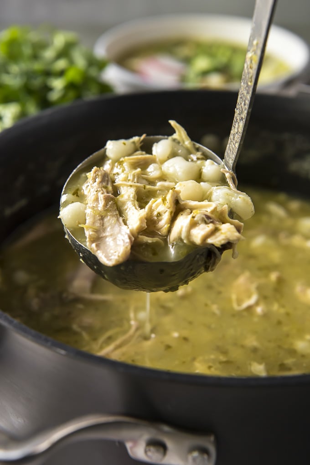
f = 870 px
What distance is the ladle bowl near (143, 268) from the camera at? Answer in cm. Just the number.
44.7
What's the distance to the chicken piece near (104, 221) from the camera position? Answer in cm. Just the number.
45.8
Need depth of the spot at (7, 176) from the camera. Answer in cm. Just the number.
60.2
How far are the spot at (182, 245) and the chicken piece near (104, 221) from each other? Answer in cm. Just the number.
4.3
Estimate the distance that separates the spot at (221, 282) and the ladle bowl near (143, 268). Answer in cm. Just the number.
18.3
Estimate the distance from the camera to the spot at (175, 314). Answer in cm. Just the number.
58.7
How far back from the lens is the spot at (182, 245)? Answer in cm. Just the number.
44.8
